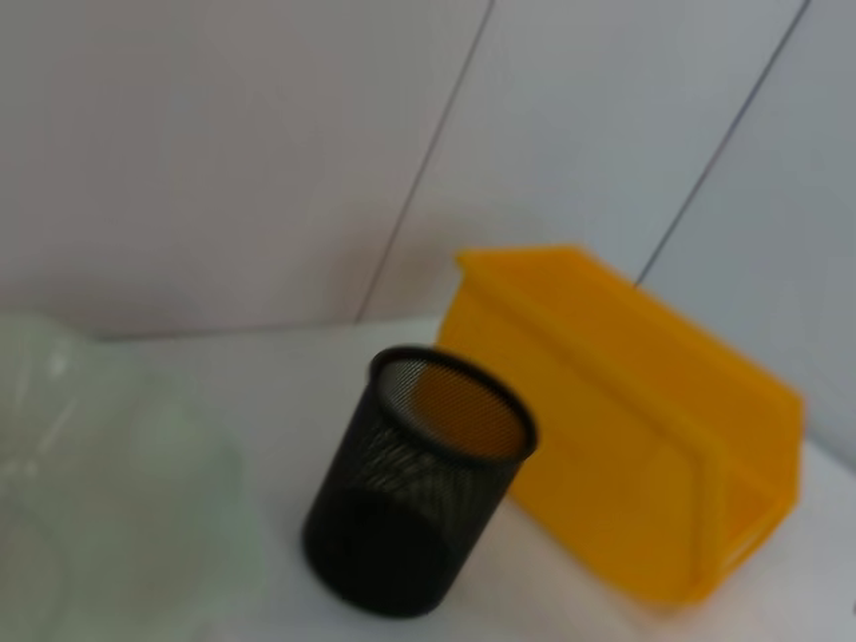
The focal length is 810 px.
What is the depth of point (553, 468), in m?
0.509
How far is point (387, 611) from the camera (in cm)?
39.6
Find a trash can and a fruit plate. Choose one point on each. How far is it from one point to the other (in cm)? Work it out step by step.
Trash can: pixel (642, 428), depth: about 47.4 cm
Fruit plate: pixel (107, 495), depth: about 39.0 cm
Difference in the image plane: about 27.8 cm
Depth difference = 47.4 - 39.0 = 8.4 cm
Total distance = sqrt(difference in the image plane^2 + depth difference^2) = sqrt(27.8^2 + 8.4^2) = 29.0 cm
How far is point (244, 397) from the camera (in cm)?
51.6
